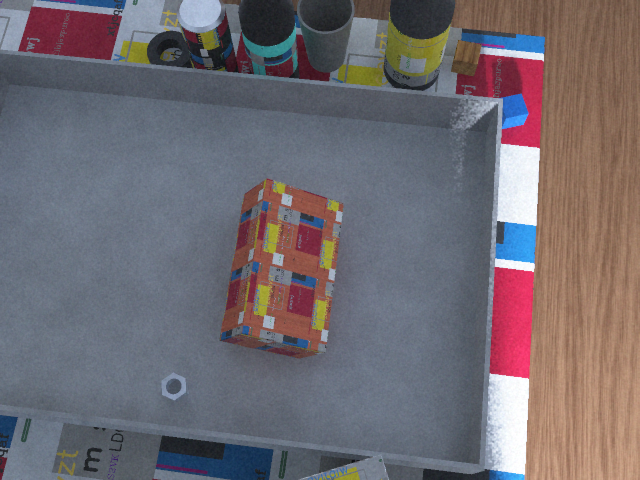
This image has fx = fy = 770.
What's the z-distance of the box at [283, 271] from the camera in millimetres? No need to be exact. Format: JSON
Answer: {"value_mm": 786}
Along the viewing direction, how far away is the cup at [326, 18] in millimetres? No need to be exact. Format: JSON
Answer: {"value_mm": 933}
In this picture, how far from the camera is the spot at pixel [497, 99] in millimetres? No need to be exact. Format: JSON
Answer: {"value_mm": 858}
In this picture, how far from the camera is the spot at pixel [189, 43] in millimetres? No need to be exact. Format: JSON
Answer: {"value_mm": 858}
